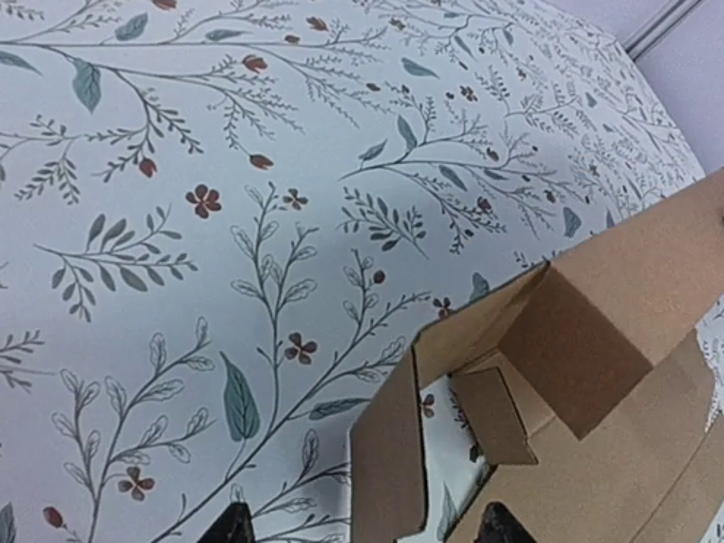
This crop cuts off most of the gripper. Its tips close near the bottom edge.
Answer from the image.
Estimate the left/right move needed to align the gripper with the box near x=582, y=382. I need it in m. For the box near x=582, y=382: 0.073 meters to the right.
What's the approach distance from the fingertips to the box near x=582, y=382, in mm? Roughly 63 millimeters ahead of the tips.
